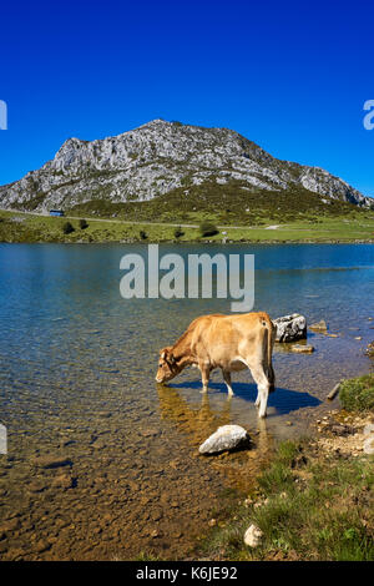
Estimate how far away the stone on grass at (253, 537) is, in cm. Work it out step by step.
Edge pixels: (253, 523), (253, 548)
Actual size: about 36.2 cm
Apparent size = 548 - 523 = 25 px
Focal length: about 380 px
Distance = focal length * actual size / apparent size = 380 * 36.2 / 25 = 550.2 cm
